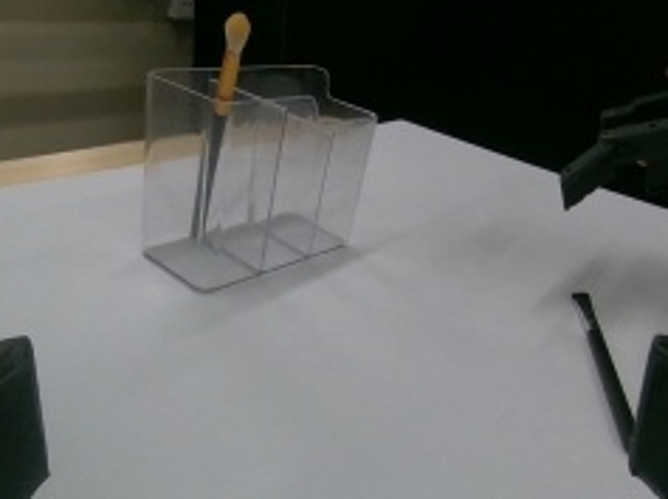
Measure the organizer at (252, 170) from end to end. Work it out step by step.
Real span ≈ 11.9 cm
Endpoints: (259, 69), (259, 272)
Apparent span = 272 - 69 = 203 px
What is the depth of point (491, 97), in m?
1.226
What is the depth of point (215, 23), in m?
1.381
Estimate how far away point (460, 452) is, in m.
0.251
